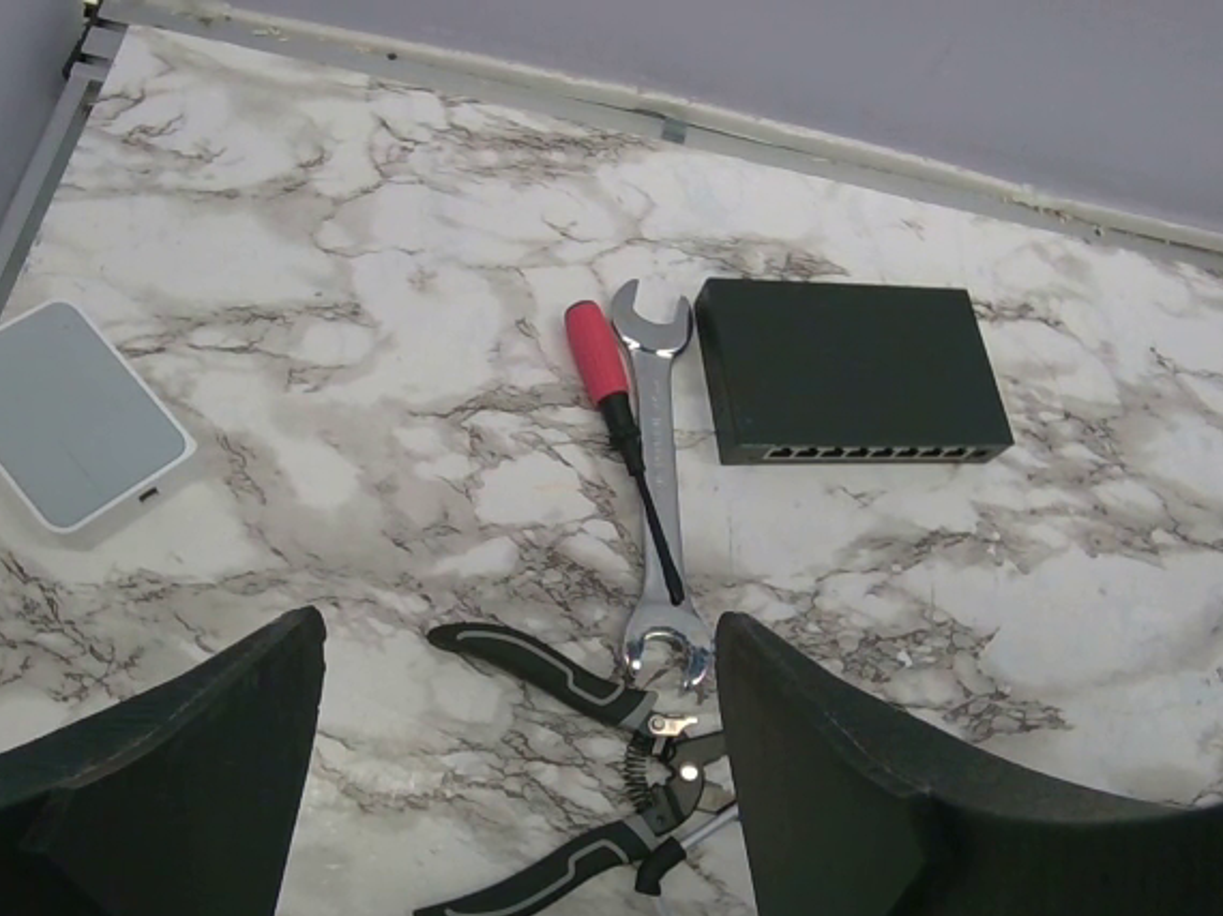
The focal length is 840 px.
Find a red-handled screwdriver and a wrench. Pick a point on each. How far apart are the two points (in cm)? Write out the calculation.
Red-handled screwdriver: pixel (595, 344), depth: about 43.2 cm
Wrench: pixel (651, 344), depth: about 44.8 cm
Difference in the image plane: about 3.1 cm
Depth difference = 44.8 - 43.2 = 1.6 cm
Straight-line distance = sqrt(difference in the image plane^2 + depth difference^2) = sqrt(3.1^2 + 1.6^2) = 3.5 cm
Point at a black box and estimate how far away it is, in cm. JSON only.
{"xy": [822, 370], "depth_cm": 44.0}
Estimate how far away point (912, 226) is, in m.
0.524
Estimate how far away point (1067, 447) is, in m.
0.480
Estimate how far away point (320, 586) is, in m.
0.375
